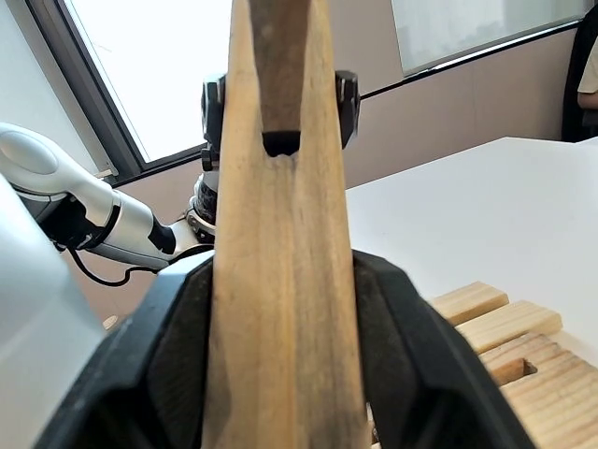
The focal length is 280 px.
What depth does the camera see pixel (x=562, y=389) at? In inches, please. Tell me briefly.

Estimated at 7.6in.

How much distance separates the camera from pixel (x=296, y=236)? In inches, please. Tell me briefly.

Close to 3.4in.

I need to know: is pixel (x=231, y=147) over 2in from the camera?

Yes

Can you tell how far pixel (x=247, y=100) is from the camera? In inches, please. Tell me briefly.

Maybe 4.0in.

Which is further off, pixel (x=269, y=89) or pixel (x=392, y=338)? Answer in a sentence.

The more distant is pixel (x=269, y=89).

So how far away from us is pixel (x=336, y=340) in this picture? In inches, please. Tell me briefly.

3.0in, roughly.

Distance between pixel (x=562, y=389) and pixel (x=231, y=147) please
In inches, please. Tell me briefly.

Roughly 10.5in.

